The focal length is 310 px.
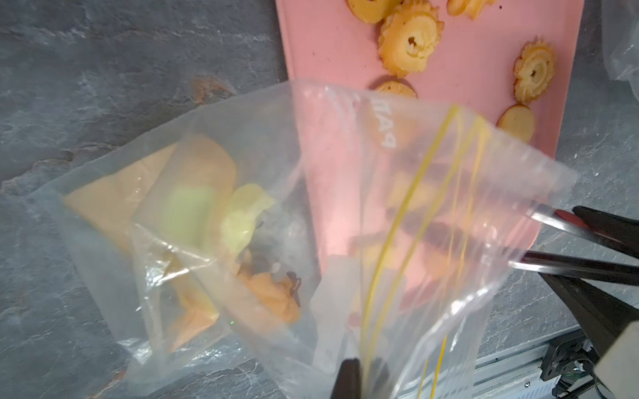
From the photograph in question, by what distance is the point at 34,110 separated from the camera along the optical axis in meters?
0.15

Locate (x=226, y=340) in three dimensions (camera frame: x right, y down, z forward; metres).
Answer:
(-0.060, 0.089, 0.215)

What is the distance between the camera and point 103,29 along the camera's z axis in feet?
0.48

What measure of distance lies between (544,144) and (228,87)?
0.835 ft

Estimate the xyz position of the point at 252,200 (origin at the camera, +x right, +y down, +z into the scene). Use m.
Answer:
(-0.036, 0.001, 0.179)

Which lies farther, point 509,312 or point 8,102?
point 509,312

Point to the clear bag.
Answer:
(441, 204)

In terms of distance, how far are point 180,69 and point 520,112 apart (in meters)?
0.23

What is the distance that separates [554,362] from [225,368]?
0.45 meters

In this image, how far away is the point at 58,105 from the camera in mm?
153

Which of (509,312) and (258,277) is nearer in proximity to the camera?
(258,277)

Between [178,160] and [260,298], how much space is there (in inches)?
3.42

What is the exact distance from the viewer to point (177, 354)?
208mm

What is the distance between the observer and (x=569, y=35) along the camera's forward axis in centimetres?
21.0

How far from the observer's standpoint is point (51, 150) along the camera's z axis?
158mm

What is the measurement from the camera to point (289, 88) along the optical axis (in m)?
0.17

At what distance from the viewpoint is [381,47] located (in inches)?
6.84

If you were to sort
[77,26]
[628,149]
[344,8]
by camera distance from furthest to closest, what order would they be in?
[628,149] → [344,8] → [77,26]
